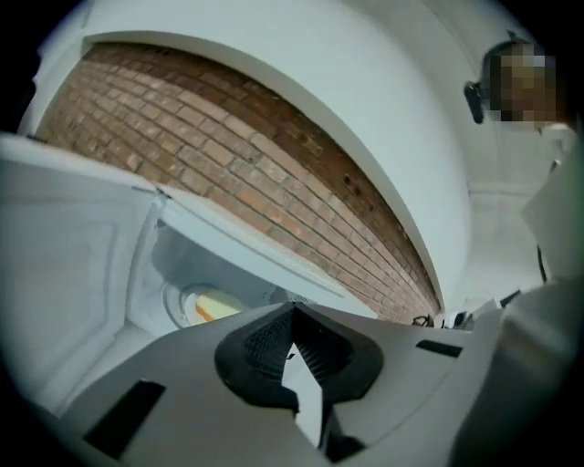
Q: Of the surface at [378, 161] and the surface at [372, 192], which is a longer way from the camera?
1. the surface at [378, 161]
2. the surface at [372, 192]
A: 2
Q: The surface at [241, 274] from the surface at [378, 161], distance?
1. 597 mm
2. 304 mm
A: 1
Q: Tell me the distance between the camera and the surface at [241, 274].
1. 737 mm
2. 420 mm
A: 2
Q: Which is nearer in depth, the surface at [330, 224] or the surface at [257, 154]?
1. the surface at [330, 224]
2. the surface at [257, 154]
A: 2
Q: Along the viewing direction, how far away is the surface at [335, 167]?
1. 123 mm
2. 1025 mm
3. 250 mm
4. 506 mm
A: 4
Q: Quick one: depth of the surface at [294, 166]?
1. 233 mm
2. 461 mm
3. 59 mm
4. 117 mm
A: 2
